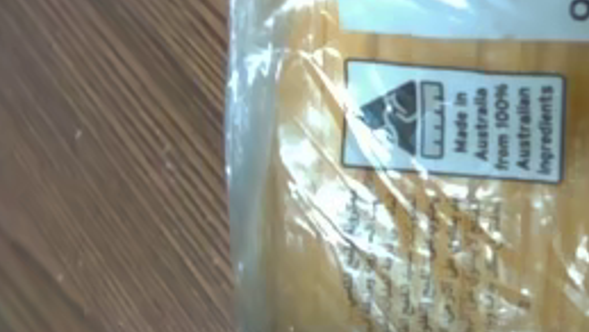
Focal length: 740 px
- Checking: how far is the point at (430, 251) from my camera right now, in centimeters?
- 7.7 centimeters
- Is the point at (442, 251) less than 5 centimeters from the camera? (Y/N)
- N
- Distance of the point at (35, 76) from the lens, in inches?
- 9.1 inches
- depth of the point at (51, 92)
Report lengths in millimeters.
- 226 millimeters
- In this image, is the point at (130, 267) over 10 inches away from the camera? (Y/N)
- N
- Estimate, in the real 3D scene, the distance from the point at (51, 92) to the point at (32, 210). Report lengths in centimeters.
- 4.2 centimeters
